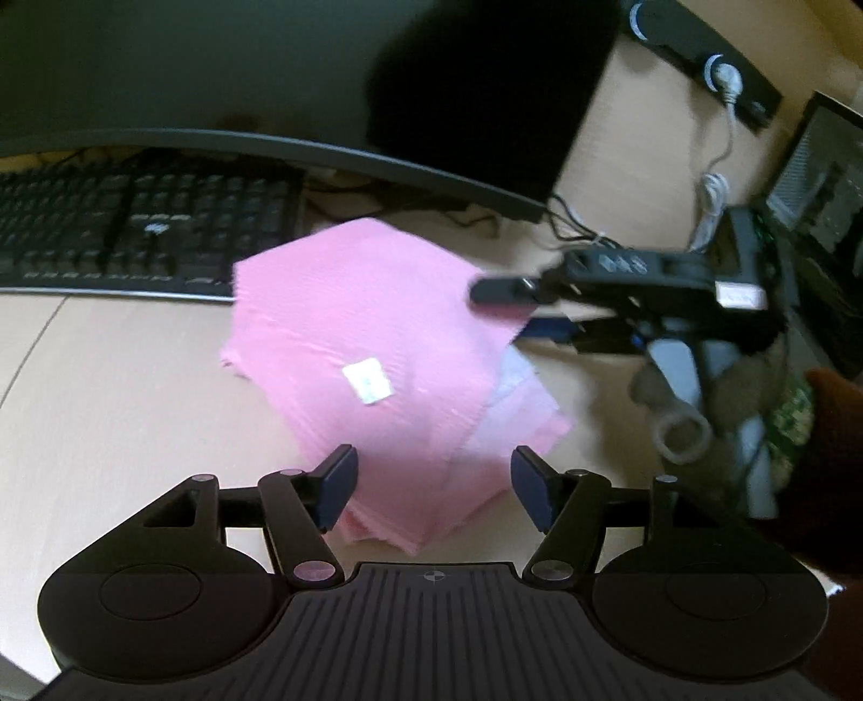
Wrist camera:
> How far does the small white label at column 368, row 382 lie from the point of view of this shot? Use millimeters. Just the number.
179
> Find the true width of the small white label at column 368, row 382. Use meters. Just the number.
0.017
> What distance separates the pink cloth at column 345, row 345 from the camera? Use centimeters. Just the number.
18.6
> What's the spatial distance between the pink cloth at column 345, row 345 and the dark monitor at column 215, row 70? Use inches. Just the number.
8.6
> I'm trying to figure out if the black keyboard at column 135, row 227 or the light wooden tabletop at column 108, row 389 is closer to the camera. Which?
light wooden tabletop
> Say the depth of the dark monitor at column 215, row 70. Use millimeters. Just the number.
192
